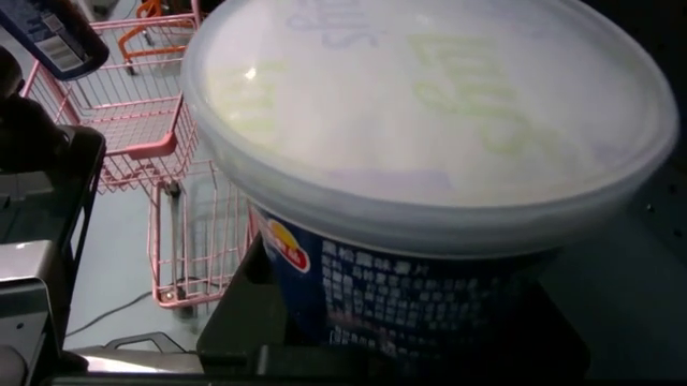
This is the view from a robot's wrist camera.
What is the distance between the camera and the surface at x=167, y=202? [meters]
1.343 m

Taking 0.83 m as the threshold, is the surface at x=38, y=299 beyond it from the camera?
No

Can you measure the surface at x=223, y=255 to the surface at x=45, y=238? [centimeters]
80.3 cm

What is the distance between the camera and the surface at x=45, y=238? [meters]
0.403 m

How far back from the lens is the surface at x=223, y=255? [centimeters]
118.8 cm

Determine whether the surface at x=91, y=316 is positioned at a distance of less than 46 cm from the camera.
No

